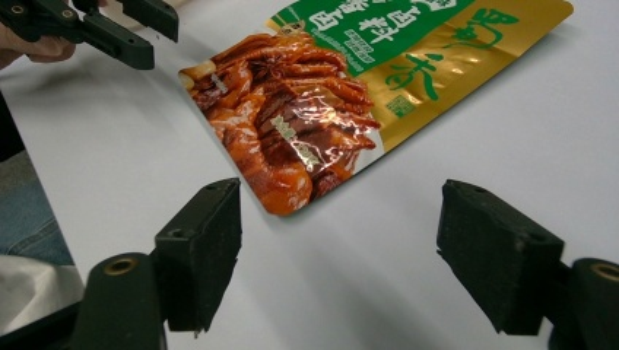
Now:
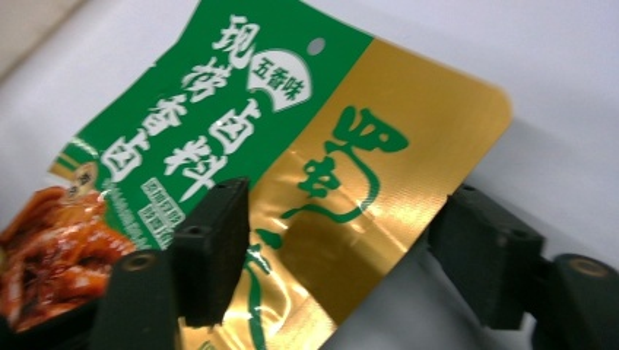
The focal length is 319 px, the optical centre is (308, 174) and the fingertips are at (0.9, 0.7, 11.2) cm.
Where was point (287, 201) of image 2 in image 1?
[445, 42]
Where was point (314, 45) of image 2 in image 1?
out of view
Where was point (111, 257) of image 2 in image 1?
[327, 59]
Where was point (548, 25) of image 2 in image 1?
out of view
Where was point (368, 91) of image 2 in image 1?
[493, 2]
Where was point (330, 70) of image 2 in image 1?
out of view
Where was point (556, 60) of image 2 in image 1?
out of view
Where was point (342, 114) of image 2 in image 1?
[477, 11]
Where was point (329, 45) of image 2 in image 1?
out of view
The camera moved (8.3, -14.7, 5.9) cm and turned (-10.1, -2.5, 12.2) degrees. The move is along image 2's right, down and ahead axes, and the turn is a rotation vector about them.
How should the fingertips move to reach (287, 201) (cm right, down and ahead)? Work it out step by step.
In image 1: (445, 42)
Lens distortion: small
Without the rotation = (445, 42) rotated by (10.1, 2.5, -12.2) degrees = (436, -65)
Shift in y = -65 - 201 = -266 px
Pixels from centre = -65 - 174 = -239 px
Depth = (focal length * move down - pixels from centre * move ahead) / shift = (319 * (-14.7) - (-239) * 5.9) / (-266) = (-4689.3 - (-1410.1)) / (-266) = -3279.2 / (-266) = 12.3 cm
Right of the camera = (x - centre x) * depth / focal length = (287 - 308) * 12.3 / 319 = -0.8 cm
Down from the camera = (y - centre y) * depth / focal length = (201 - 174) * 12.3 / 319 = 1.0 cm
Offset = (right, down, depth) - fingertips = (-0.8, 1.0, 12.3) - (0.9, 0.7, 11.2) = (-1.7, 0.3, 1.1) cm
Between the fingers? maybe
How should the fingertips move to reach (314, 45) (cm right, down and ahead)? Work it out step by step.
In image 1: out of view, so can't triangulate
Depth by eye ~ 13.8 cm
Right of the camera = (x - centre x) * depth / focal length = (314 - 308) * 13.8 / 319 = 0.3 cm
Down from the camera = (y - centre y) * depth / focal length = (45 - 174) * 13.8 / 319 = -5.6 cm
Offset = (right, down, depth) - fingertips = (0.3, -5.6, 13.8) - (0.9, 0.7, 11.2) = (-0.6, -6.3, 2.6) cm
Between the fingers? no
